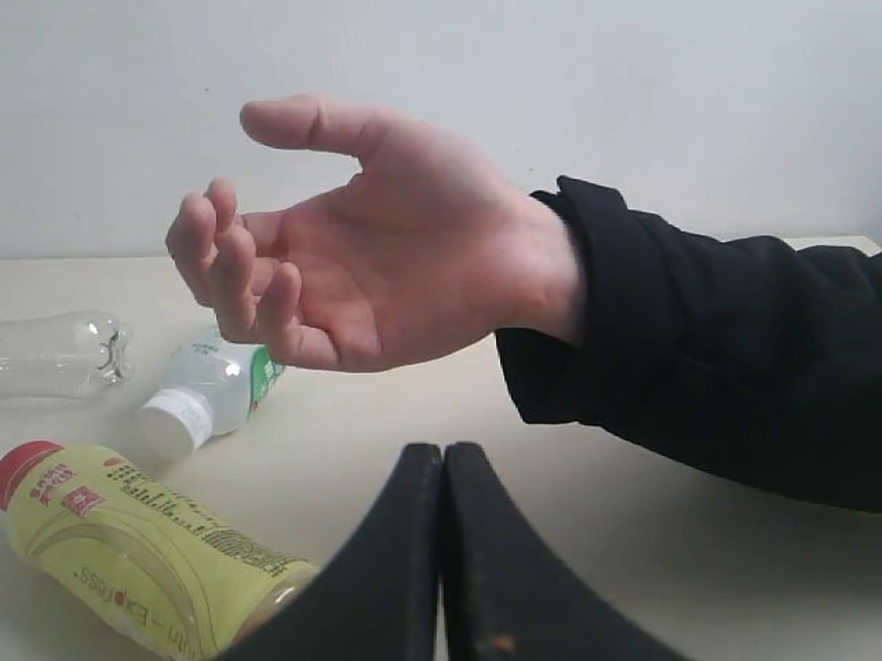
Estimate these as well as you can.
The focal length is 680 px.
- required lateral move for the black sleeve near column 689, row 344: right
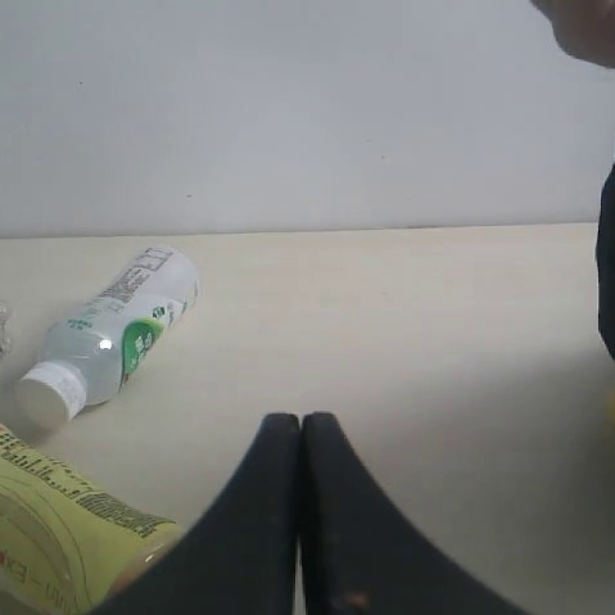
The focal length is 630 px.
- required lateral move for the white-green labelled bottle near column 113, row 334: left
